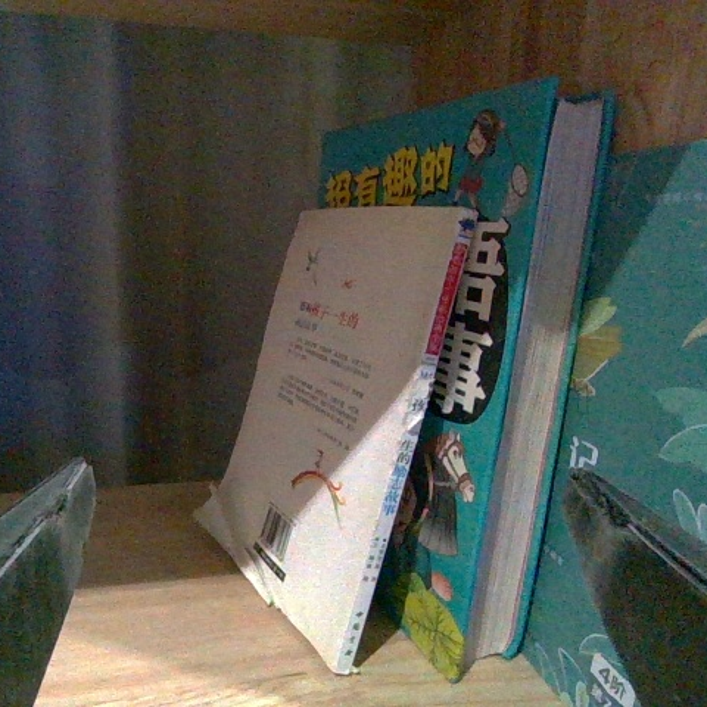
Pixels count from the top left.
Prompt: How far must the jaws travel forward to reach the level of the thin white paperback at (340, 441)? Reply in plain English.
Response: Along where the gripper points, the separation between its tips and the thin white paperback at (340, 441) is 15.0 cm.

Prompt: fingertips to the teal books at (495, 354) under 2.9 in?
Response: Nope.

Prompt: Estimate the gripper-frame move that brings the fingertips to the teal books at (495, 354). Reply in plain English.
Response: In the gripper's own frame, the offset from the fingertips to the teal books at (495, 354) is 8.0 cm to the right, 4.5 cm down and 12.7 cm forward.

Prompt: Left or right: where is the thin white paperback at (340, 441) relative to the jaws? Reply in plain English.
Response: The thin white paperback at (340, 441) is positioned to the gripper's right.

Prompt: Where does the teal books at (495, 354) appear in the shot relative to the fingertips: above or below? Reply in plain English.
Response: The teal books at (495, 354) appears above the fingertips in the shot.

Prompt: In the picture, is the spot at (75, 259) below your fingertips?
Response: Nope.

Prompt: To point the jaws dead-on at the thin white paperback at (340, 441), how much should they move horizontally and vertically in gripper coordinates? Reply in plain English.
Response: To line the gripper up with the thin white paperback at (340, 441) in its own frame, it should move 2.3 cm to the right and 10.6 cm down.

